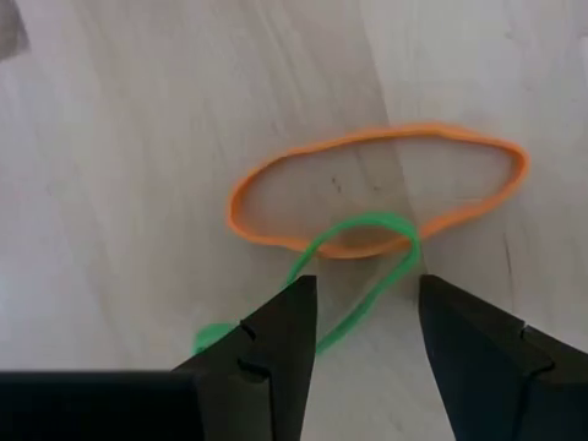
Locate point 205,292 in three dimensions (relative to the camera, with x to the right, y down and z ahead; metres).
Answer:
(-0.025, 0.021, 0.117)

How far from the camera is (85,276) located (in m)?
0.126

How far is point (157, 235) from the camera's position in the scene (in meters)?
0.117

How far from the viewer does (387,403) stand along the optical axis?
11.3 centimetres

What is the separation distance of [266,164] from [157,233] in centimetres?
3.9

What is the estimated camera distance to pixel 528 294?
9.5 cm

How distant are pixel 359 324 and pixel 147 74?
0.088 m

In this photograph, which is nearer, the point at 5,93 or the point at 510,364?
the point at 510,364

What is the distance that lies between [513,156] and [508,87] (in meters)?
0.016

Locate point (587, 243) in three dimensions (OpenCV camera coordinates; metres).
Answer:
(0.071, 0.005, 0.089)

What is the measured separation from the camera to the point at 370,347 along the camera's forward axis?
110 millimetres

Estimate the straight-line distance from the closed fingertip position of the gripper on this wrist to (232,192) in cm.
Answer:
4.5

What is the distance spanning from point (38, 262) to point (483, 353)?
129 millimetres

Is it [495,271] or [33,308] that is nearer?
[495,271]

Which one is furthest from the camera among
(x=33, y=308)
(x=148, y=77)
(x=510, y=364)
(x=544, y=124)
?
(x=33, y=308)

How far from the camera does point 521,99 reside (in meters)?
0.087

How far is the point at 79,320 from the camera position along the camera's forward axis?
5.15 inches

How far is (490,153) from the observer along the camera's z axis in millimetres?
91

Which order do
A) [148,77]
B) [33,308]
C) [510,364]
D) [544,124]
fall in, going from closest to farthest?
1. [510,364]
2. [544,124]
3. [148,77]
4. [33,308]

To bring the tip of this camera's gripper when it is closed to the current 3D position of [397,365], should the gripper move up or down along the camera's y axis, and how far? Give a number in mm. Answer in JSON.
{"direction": "down", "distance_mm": 22}

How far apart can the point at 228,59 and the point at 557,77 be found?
0.078 meters

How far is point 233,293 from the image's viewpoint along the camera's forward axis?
0.377 ft

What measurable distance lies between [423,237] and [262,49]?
6.1 cm

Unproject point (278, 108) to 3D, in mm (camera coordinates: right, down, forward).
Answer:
(-4, -28, 101)

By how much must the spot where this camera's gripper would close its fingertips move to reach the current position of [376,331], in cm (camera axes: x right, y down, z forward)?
(0.3, 1.2, 0.1)

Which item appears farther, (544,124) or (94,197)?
(94,197)

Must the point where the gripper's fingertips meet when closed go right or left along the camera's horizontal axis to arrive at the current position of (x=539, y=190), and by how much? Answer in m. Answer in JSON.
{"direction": "right", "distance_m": 0.039}
